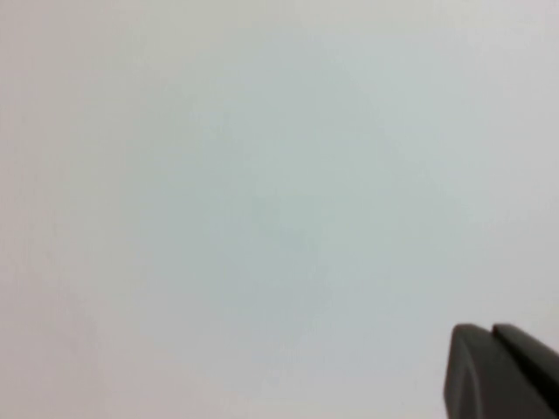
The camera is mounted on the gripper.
more remote of the point at (216, 302) and the point at (404, 95): the point at (216, 302)
distance camera to the point at (297, 43): 39 cm
the point at (493, 48) distance from lens: 38 cm
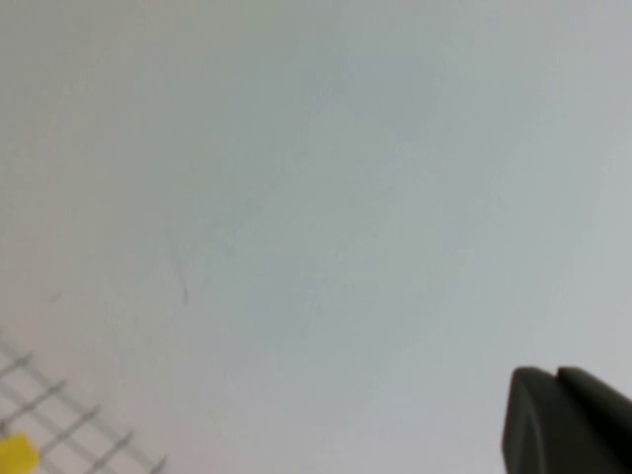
more remote of the point at (503, 262) and the point at (268, 324): the point at (268, 324)
distance camera to the point at (620, 282): 47 cm
the point at (326, 203) distance from lens: 51 cm
